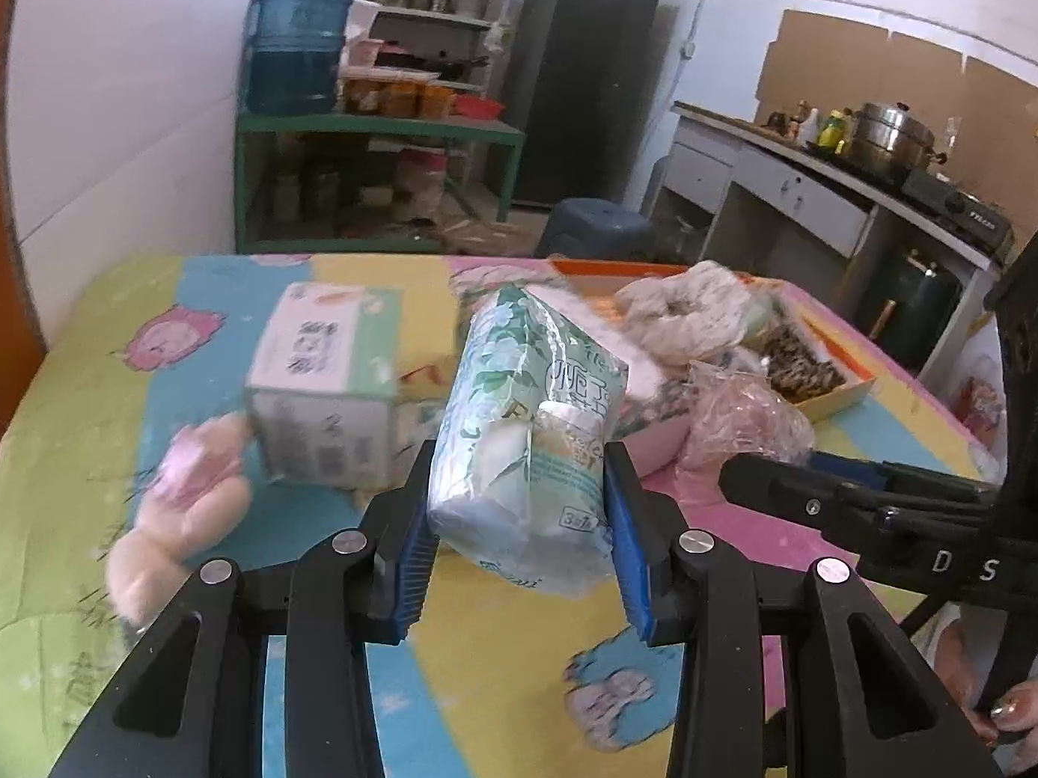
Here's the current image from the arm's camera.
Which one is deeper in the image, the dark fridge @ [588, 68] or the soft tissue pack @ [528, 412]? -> the dark fridge
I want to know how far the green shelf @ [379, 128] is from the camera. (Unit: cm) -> 110cm
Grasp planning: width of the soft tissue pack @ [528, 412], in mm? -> 40mm
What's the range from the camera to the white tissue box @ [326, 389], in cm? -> 18cm
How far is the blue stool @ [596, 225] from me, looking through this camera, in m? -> 1.22m
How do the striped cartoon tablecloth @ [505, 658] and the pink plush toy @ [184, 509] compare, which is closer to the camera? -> the pink plush toy
